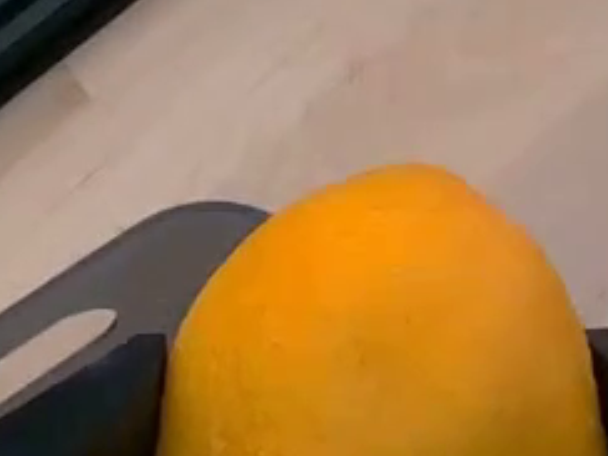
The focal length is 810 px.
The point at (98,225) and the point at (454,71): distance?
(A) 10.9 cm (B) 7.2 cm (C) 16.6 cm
A
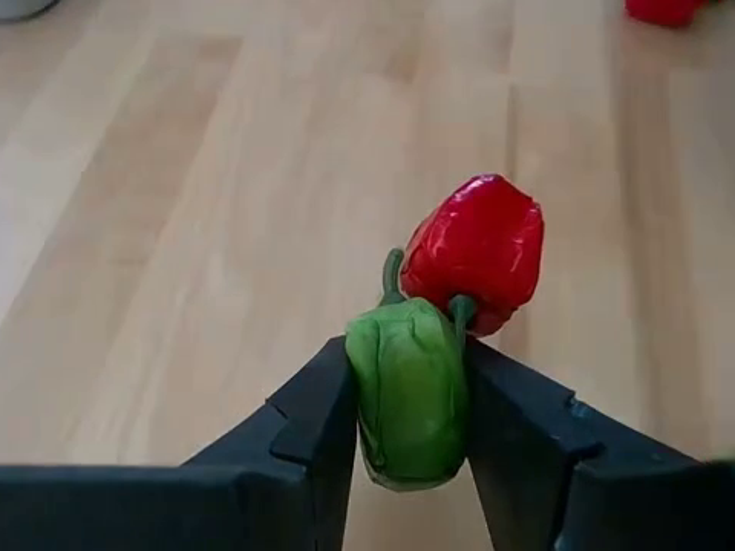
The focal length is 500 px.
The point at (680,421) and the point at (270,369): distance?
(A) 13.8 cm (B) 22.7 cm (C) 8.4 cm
A
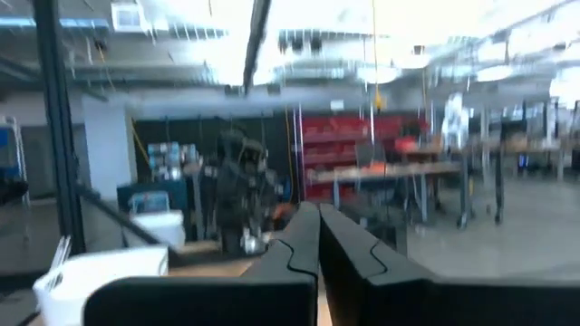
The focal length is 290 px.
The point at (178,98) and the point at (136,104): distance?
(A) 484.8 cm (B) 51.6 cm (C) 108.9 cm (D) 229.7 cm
B
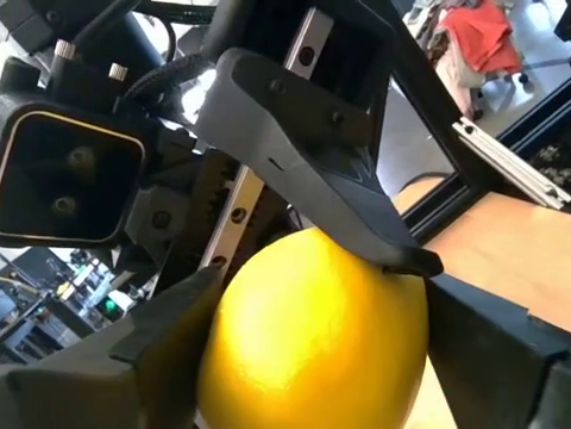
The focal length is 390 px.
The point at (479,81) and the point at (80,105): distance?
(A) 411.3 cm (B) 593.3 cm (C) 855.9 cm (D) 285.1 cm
D
